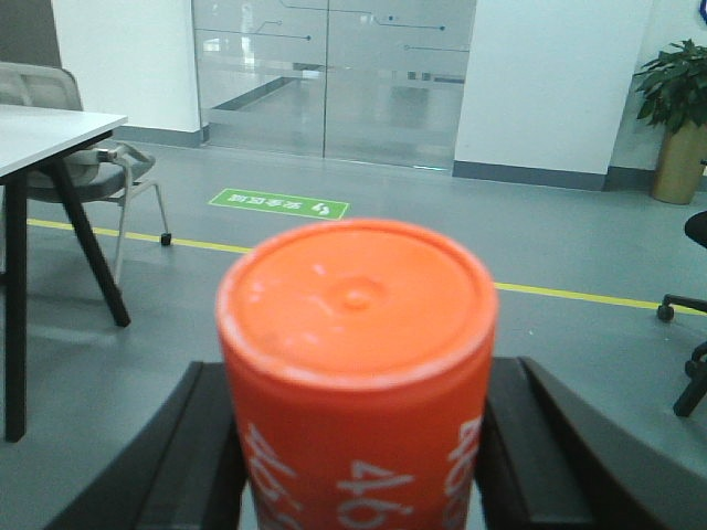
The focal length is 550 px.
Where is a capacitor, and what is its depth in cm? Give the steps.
Position in the image: (356, 320)
Opposite edges: (228, 374), (489, 374)
Apparent span = 489 - 228 = 261 px
True span: about 3.9 cm
Depth = focal length * true span / apparent span = 550 * 3.9 / 261 = 8.2 cm
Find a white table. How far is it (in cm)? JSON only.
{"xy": [44, 126], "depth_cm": 152.3}
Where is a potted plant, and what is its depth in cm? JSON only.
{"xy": [674, 89], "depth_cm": 312.0}
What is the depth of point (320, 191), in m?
3.268
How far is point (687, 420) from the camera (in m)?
1.643
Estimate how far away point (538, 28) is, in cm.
319.9
